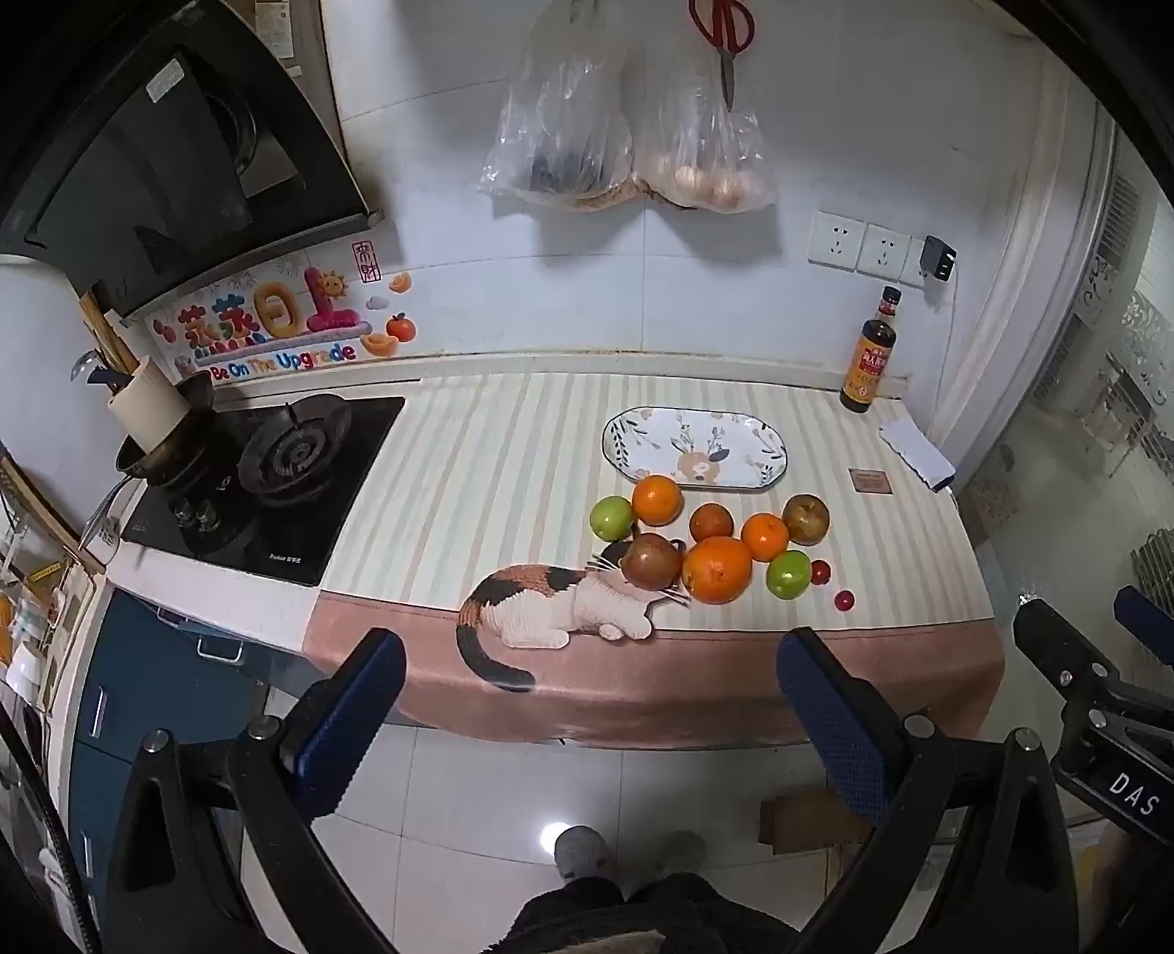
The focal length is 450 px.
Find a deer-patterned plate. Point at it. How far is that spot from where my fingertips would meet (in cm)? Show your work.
Where the fingertips would meet: at (589, 615), depth ≈ 13.1 cm
Deer-patterned plate: at (698, 448), depth ≈ 66.2 cm
Ahead = object depth - fingertip depth = 66.2 - 13.1 = 53.1 cm
Right of the fingertips ≈ 16.4 cm
Down from the fingertips ≈ -10.9 cm
Distance = √(ahead² + right² + down²) = √(53.1² + 16.4² + (-10.9)²) = 56.6 cm
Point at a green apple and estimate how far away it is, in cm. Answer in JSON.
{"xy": [789, 574], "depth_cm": 48.6}
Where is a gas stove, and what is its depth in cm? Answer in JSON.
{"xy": [266, 494], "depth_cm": 62.7}
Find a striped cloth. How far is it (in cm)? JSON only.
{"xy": [491, 472], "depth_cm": 65.8}
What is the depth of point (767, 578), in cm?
50.7
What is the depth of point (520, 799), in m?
0.985
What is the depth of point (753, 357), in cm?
74.6
